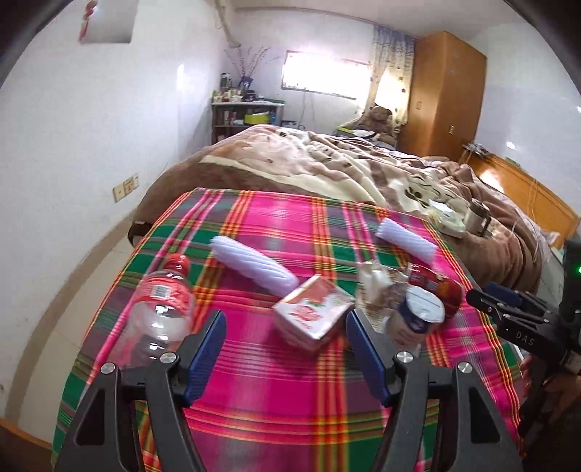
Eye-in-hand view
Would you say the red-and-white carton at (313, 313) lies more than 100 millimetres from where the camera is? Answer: yes
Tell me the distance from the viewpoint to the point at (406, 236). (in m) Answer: 0.329 metres
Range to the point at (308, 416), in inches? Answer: 5.9 inches
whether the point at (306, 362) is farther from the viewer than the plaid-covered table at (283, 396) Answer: yes
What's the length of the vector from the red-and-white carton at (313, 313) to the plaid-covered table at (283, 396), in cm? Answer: 7.9 centimetres
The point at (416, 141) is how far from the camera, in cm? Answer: 181.1 centimetres
